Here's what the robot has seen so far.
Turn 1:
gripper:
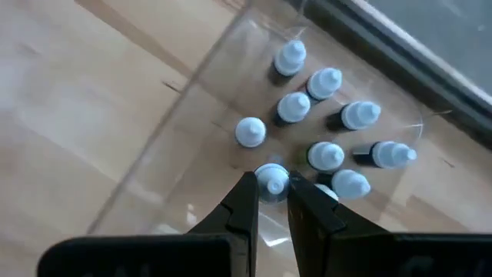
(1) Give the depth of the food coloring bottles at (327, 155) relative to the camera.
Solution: 0.154 metres.
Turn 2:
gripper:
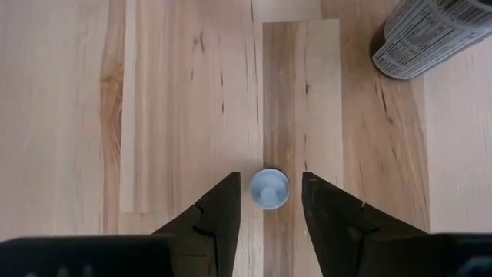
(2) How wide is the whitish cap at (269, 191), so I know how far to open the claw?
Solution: 0.017 metres.
